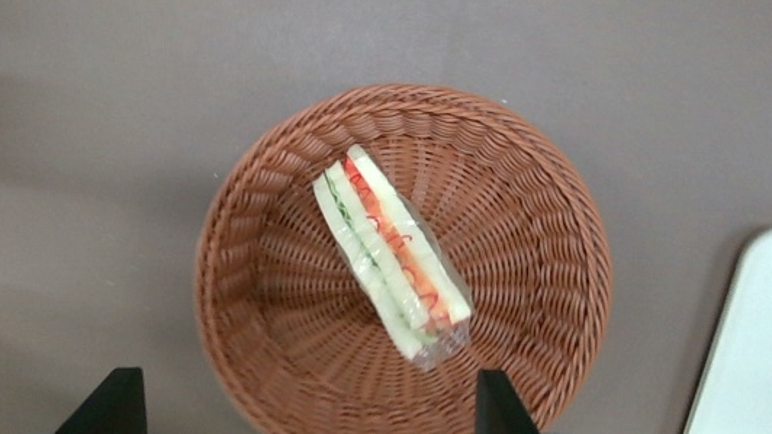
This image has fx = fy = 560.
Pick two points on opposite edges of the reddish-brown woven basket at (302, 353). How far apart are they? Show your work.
Actual span ≈ 29.0 cm
Edge pixels: (225, 387), (577, 176)
Apparent span = √((577 - 225)² + (387 - 176)²) = 410 px
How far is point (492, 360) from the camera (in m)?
0.442
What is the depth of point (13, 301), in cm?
45.5
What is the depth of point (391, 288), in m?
0.336
